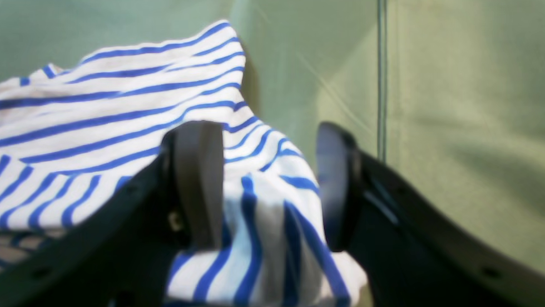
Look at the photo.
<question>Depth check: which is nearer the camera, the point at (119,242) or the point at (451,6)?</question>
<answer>point at (119,242)</answer>
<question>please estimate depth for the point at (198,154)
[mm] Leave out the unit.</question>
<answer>87</answer>
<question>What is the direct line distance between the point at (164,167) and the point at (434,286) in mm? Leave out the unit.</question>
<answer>73</answer>
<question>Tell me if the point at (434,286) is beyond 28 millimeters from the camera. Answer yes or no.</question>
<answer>yes</answer>
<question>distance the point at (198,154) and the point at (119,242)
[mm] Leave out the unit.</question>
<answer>31</answer>
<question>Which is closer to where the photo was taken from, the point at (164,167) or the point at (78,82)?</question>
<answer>point at (164,167)</answer>
